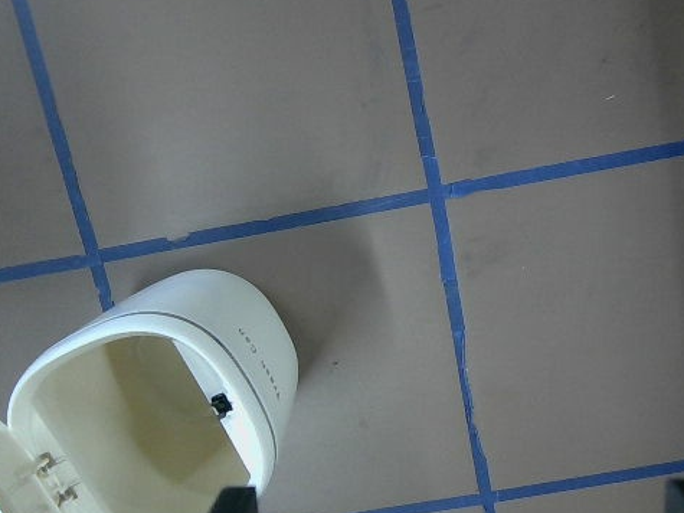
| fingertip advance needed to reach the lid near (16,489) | 16.3 cm |
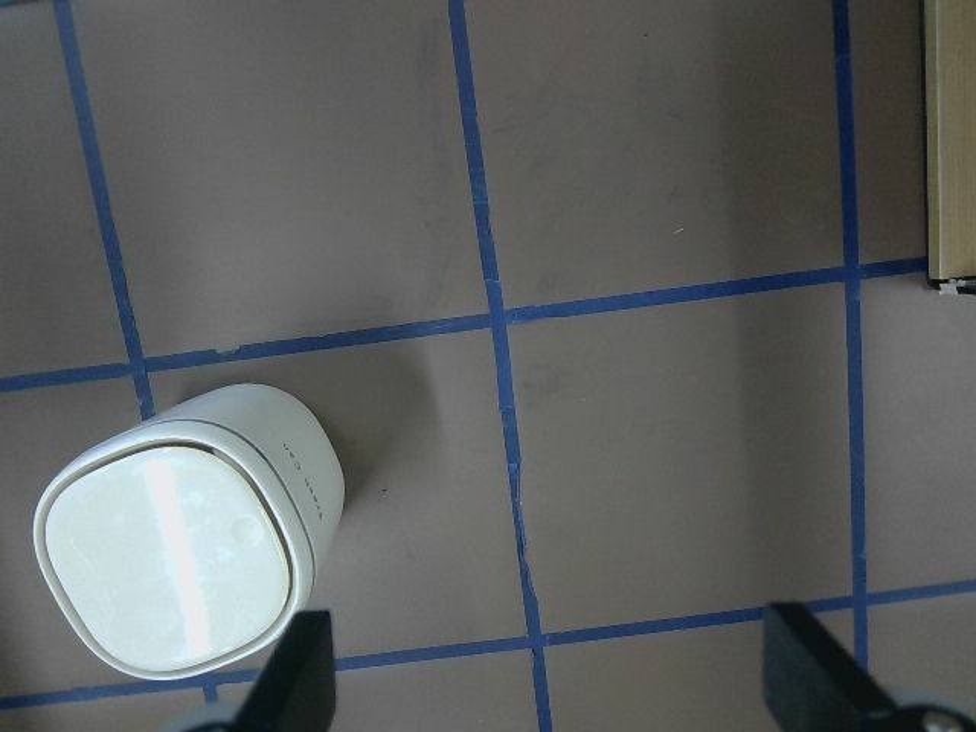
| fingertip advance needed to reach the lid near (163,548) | 19.0 cm |
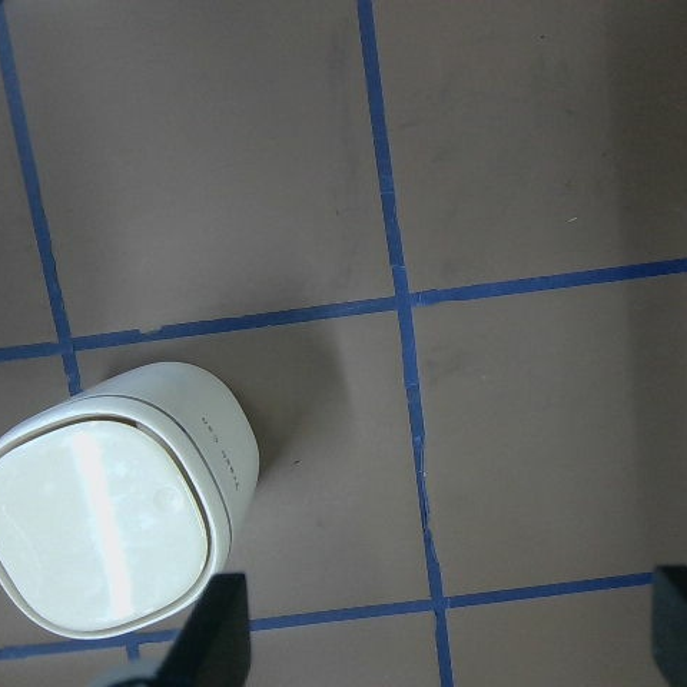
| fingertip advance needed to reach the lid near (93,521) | 19.2 cm |
